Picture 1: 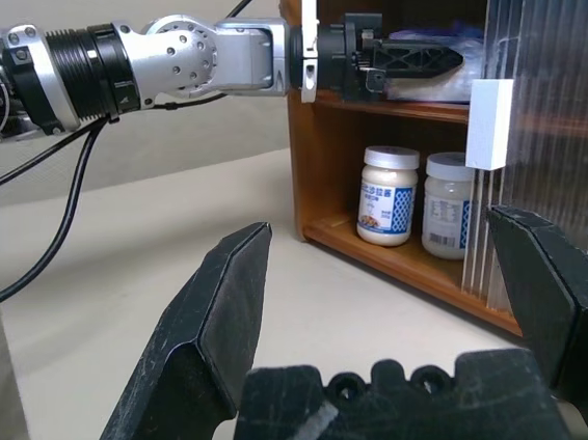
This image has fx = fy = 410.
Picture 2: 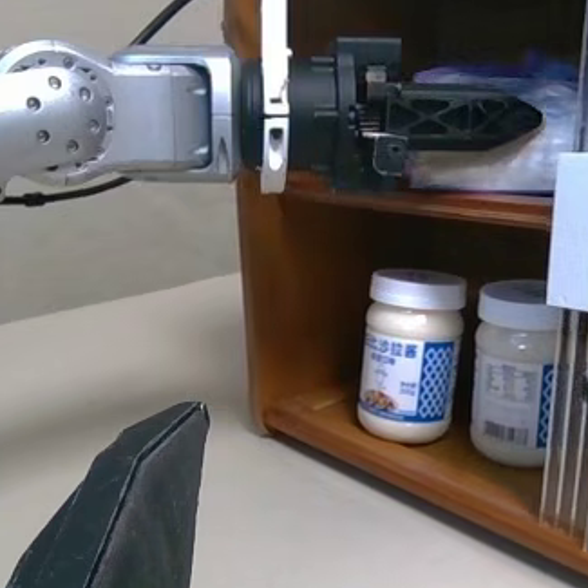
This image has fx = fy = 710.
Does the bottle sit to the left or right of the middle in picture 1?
right
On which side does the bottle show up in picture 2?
right
